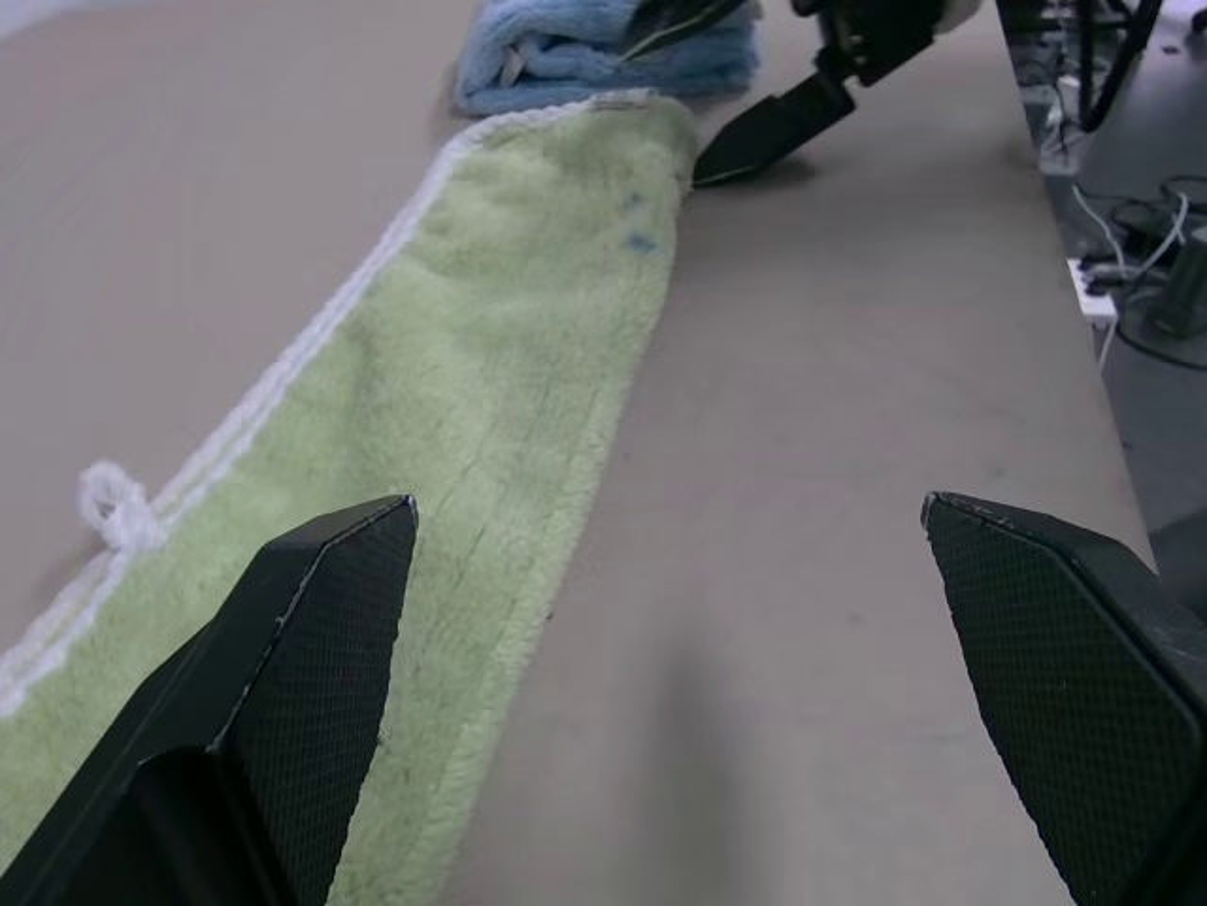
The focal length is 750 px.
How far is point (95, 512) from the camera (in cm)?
20.6
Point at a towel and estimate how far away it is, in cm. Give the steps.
Location: (534, 51)
Opposite edges: (462, 57), (757, 57)
Apparent size = 757 - 462 = 295 px
Actual size ≈ 14.6 cm
Distance = focal length × actual size / apparent size = 750 × 14.6 / 295 = 37.1 cm
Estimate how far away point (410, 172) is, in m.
0.34
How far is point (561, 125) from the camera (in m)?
0.33
